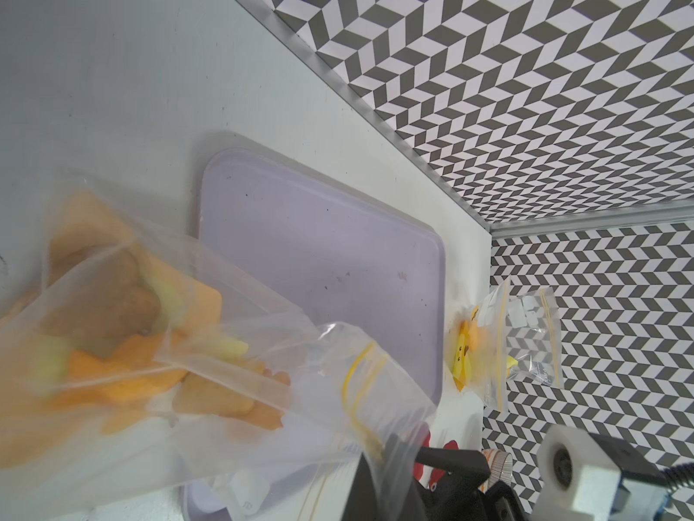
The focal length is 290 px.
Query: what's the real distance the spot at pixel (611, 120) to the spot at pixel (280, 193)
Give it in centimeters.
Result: approx 44 centimeters
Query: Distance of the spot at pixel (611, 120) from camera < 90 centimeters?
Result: yes
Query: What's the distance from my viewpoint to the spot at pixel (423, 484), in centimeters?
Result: The depth is 24 centimeters.
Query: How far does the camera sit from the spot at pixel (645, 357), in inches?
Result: Approximately 22 inches.
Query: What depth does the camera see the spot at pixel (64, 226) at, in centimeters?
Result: Its depth is about 18 centimeters.
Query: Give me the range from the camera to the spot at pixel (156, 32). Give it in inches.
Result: Its depth is about 9 inches.
